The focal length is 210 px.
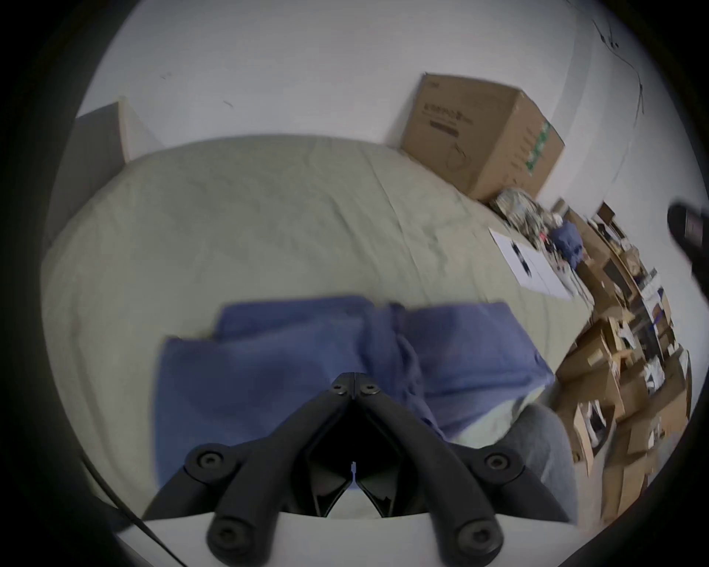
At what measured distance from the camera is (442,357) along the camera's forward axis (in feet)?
0.656

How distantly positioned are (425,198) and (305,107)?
0.749 meters

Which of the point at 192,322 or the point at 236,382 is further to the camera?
the point at 192,322

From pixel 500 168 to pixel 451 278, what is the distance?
0.635 m

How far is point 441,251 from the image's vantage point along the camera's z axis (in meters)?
0.356

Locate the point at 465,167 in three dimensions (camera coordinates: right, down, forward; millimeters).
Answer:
(424, -452, 654)

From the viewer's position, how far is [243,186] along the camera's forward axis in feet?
1.213

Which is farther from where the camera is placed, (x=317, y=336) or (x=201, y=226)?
(x=201, y=226)

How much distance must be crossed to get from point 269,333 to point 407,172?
2.291ft

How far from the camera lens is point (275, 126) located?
2.474 ft

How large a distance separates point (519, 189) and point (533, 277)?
497mm

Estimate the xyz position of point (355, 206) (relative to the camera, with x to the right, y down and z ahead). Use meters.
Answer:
(0.001, -0.153, 0.392)

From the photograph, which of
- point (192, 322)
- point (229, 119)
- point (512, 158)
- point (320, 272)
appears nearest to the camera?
point (192, 322)

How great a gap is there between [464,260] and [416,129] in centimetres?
91.0

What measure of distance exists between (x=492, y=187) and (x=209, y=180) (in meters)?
0.929

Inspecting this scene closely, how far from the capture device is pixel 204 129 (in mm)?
623

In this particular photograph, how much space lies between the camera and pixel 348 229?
1.098 feet

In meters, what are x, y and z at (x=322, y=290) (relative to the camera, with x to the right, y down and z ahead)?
(-0.037, 0.007, 0.243)

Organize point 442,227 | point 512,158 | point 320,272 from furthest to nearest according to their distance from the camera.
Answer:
point 512,158
point 442,227
point 320,272

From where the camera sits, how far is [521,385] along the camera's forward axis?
19.7 cm

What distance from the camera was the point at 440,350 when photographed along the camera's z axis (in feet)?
0.674

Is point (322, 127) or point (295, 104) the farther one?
point (322, 127)

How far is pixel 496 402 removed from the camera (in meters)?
0.180
